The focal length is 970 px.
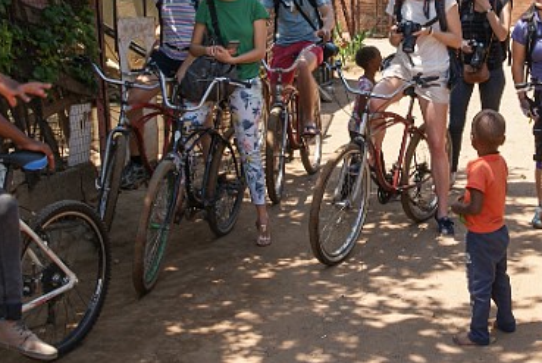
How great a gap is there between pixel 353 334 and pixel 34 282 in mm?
1731

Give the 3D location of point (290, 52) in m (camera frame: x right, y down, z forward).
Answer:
(0.17, -1.13, 8.50)

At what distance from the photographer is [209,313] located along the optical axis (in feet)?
19.6

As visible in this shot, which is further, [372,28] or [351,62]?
[372,28]

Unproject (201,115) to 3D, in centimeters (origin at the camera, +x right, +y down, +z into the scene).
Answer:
(-45, -44, 654)

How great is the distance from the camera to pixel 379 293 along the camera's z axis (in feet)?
20.2

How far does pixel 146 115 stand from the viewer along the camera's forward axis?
22.3 feet

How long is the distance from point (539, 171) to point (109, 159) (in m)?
3.08

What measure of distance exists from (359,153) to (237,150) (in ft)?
3.92

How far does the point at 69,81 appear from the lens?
772 centimetres

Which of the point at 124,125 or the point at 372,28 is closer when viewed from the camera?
the point at 124,125

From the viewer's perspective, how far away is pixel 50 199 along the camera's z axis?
751cm

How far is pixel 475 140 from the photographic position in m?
5.20

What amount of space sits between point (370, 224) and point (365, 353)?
8.28ft

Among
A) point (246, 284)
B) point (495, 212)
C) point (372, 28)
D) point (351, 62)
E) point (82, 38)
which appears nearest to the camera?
point (495, 212)

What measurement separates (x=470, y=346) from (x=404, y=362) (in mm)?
405

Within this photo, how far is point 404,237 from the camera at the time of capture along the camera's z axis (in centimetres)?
733

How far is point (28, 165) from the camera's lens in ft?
15.2

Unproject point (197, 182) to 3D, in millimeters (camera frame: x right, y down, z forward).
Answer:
(-513, 8, 7056)

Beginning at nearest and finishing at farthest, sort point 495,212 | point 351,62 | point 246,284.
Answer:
point 495,212 → point 246,284 → point 351,62

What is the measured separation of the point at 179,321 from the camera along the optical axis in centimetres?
586

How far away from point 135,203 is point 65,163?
35.2 inches
